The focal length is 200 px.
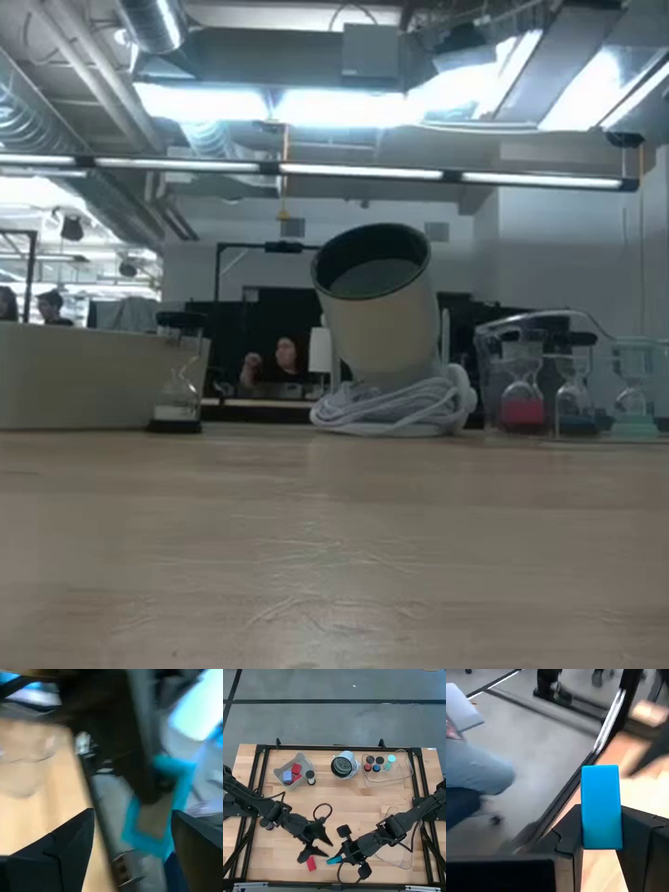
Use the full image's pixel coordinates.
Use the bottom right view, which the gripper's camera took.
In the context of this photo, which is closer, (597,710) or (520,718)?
(597,710)

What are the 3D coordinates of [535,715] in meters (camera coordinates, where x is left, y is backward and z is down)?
(0.209, -2.011, -0.633)

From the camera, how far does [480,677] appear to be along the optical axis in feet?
8.12

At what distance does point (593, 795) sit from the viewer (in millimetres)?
85

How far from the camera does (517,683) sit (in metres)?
2.42

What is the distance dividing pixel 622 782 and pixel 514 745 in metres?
1.43

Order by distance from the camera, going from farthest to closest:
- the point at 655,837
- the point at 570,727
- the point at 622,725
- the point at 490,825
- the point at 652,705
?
the point at 570,727, the point at 490,825, the point at 652,705, the point at 622,725, the point at 655,837

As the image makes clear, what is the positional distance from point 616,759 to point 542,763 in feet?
3.80

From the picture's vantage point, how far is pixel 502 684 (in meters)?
2.40

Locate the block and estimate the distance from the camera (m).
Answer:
[601, 814], 0.083 m

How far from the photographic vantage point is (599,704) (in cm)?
59.3

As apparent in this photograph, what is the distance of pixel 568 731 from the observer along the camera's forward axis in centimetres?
184.8

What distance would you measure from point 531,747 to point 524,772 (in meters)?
0.28

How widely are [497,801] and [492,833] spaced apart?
0.748 feet

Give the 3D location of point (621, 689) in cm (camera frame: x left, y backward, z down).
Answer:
(-15.6, -47.4, -22.0)

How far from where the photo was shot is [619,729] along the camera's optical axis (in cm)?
54.5

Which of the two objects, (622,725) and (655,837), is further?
(622,725)

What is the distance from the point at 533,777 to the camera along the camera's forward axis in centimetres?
152.1
